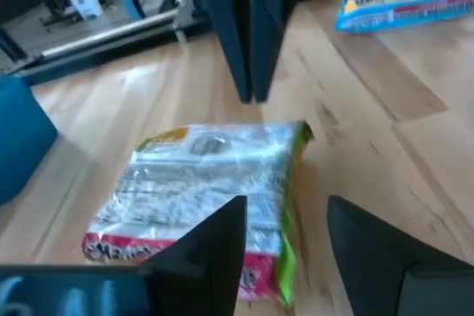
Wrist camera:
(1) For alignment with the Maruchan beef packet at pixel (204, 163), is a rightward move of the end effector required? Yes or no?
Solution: No
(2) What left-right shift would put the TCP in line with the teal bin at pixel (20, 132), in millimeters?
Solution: 247 millimeters to the left
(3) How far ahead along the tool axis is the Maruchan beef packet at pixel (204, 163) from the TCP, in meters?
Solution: 0.067 meters
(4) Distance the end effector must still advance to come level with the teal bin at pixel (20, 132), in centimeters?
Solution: 16.7 centimeters
